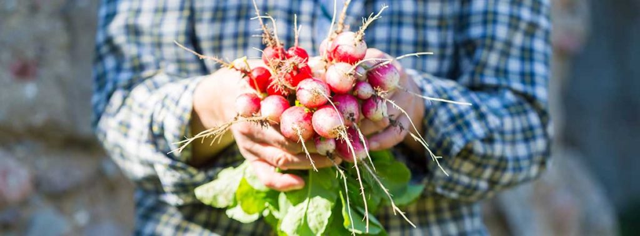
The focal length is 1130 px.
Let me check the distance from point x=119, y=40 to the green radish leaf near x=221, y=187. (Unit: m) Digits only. 0.222
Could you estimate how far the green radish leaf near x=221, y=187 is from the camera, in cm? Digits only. 105.9
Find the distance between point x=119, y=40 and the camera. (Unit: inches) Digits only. 46.4
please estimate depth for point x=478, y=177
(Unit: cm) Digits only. 111.8
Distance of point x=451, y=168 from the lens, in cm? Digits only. 110.6
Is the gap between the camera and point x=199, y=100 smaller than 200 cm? yes
